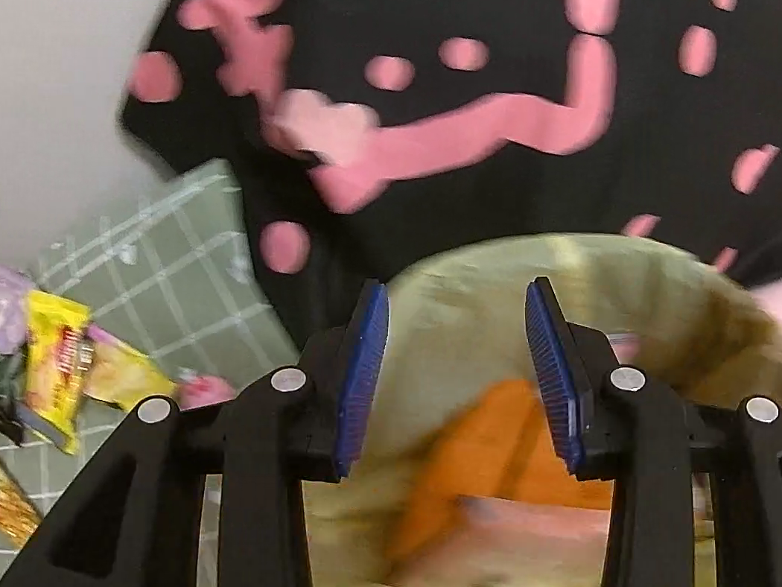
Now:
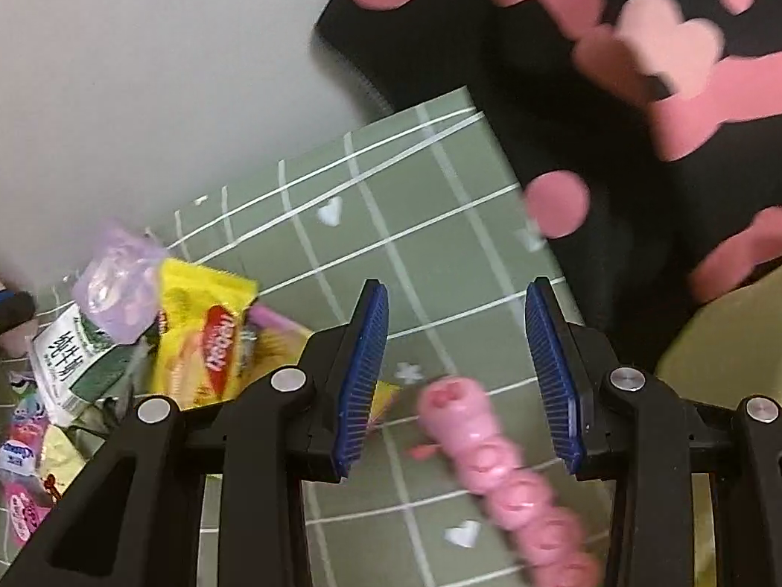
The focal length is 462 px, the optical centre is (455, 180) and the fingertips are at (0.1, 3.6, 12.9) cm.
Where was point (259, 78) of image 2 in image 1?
[84, 154]
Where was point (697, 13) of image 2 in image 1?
[340, 97]
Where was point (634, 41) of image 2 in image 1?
[286, 126]
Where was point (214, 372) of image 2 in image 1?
[64, 373]
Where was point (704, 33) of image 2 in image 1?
[352, 111]
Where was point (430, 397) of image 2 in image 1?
[191, 391]
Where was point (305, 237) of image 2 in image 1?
[116, 274]
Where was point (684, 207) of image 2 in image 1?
[364, 248]
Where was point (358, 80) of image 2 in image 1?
[152, 153]
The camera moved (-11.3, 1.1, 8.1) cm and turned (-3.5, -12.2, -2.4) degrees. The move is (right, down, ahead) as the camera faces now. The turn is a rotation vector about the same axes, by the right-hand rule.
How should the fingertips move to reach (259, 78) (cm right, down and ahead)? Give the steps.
Same point in image 1: (84, 154)
Lens distortion: too large to triangulate
Estimated depth ≈ 26.7 cm
Right of the camera ≈ -12.3 cm
Down from the camera ≈ -6.4 cm
From the fingertips = (right, down, depth) - fingertips = (-12.3, -6.4, 26.7) - (0.1, 3.6, 12.9) = (-12.4, -10.0, 13.8) cm
Between the fingers? no
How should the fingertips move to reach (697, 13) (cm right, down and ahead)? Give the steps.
Same point in image 1: (340, 97)
Lens distortion: too large to triangulate
Estimated depth ≈ 17.8 cm
Right of the camera ≈ 10.9 cm
Down from the camera ≈ -7.6 cm
From the fingertips = (right, down, depth) - fingertips = (10.9, -7.6, 17.8) - (0.1, 3.6, 12.9) = (10.8, -11.2, 4.9) cm
Between the fingers? no
